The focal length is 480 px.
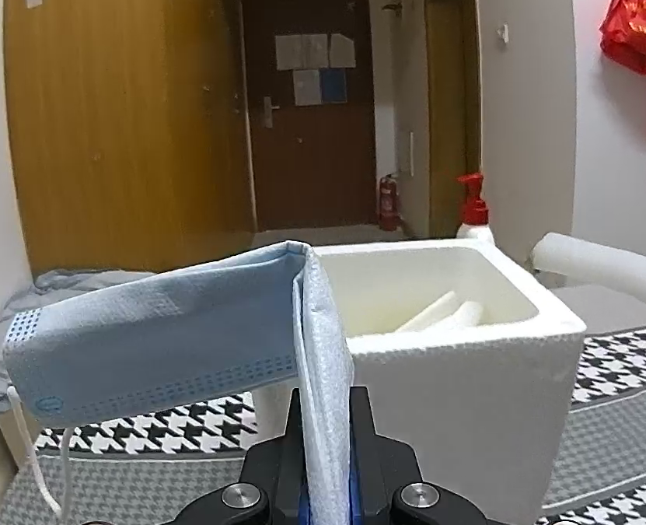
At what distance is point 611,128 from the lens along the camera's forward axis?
1.353 metres

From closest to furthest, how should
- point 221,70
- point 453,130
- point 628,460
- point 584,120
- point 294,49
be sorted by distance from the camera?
point 628,460 → point 584,120 → point 221,70 → point 453,130 → point 294,49

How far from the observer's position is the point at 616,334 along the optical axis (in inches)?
20.90

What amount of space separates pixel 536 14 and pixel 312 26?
2.558m

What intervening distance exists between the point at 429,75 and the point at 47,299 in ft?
8.096

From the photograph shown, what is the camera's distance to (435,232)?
3076 millimetres

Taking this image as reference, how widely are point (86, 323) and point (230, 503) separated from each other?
2.38 inches

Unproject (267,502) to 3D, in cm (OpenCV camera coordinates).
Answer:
(-1.0, 4.3, 7.8)

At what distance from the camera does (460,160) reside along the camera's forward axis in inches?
112.87

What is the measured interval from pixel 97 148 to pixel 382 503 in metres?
1.549

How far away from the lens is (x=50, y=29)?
1.238m

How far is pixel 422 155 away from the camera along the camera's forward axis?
10.325 feet

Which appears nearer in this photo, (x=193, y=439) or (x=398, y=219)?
(x=193, y=439)

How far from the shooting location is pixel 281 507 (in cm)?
7.5

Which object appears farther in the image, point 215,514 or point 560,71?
point 560,71

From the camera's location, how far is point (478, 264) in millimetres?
352

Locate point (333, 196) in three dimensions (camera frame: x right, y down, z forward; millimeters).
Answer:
(86, -565, 4078)

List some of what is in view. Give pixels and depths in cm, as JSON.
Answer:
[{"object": "blue face mask", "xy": [200, 344], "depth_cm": 11.4}]
